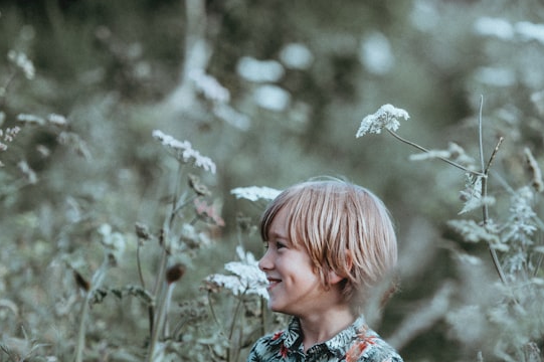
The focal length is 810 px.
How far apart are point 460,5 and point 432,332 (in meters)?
6.83

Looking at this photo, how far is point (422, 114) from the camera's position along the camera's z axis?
7750 mm

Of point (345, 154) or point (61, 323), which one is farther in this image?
point (345, 154)

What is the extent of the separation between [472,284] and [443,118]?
6078 millimetres

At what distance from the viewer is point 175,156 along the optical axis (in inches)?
84.1

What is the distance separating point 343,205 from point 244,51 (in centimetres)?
453

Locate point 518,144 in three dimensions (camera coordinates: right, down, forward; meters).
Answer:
(1.07, -0.16, 3.45)

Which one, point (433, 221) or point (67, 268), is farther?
point (433, 221)

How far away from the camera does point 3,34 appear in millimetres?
5853

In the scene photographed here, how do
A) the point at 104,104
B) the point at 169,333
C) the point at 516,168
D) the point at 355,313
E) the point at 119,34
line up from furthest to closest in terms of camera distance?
1. the point at 119,34
2. the point at 104,104
3. the point at 516,168
4. the point at 169,333
5. the point at 355,313

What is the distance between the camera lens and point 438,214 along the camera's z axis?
13.6 ft

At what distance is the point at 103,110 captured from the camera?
13.8 feet

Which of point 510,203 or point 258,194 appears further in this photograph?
point 510,203

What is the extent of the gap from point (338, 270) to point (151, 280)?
4.60 feet

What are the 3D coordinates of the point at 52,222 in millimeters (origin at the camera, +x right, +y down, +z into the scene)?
(-844, 162, 3253)

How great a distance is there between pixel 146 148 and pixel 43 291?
1915 mm

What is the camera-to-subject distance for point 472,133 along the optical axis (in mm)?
4041

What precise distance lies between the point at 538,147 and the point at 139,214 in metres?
1.81

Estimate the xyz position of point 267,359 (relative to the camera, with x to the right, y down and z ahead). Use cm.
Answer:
(-1, 42, 194)

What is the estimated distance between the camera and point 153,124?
495 centimetres

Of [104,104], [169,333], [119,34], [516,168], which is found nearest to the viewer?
[169,333]

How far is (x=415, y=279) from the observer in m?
4.63

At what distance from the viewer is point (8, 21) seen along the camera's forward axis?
19.1 ft
